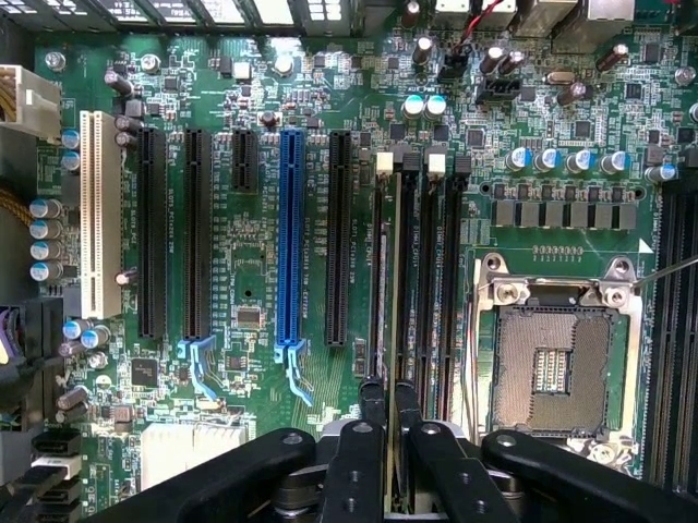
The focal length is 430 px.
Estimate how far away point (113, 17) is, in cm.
17.4
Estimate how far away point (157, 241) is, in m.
0.185
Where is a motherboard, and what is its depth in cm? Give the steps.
Pixel: (316, 215)
Edges: (37, 275), (658, 241)
Size in the image = √((658 - 37)² + (275 - 241)²) = 622 px
Actual size ≈ 26.9 cm
Depth = focal length · actual size / size in the image = 430 · 26.9 / 622 = 18.6 cm
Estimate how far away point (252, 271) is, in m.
0.190
